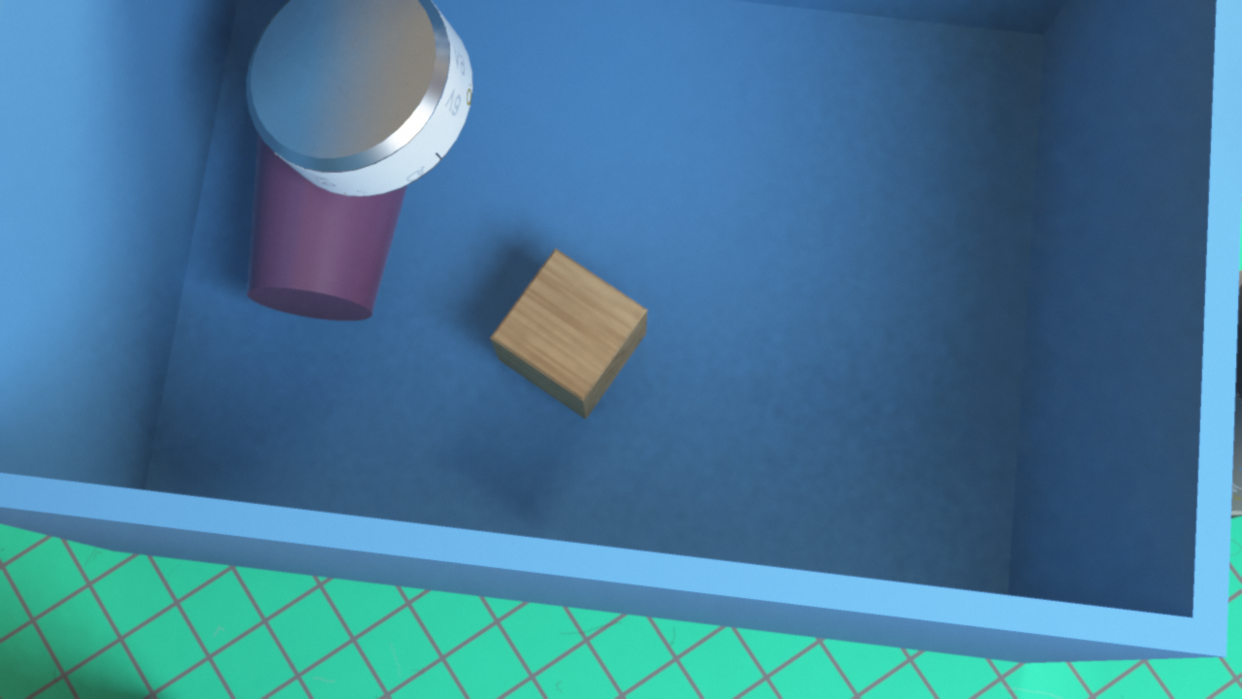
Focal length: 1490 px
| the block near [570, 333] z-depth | 24.4 inches. |
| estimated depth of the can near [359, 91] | 22.4 inches. |
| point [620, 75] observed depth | 27.4 inches. |
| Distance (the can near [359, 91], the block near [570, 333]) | 5.2 inches. |
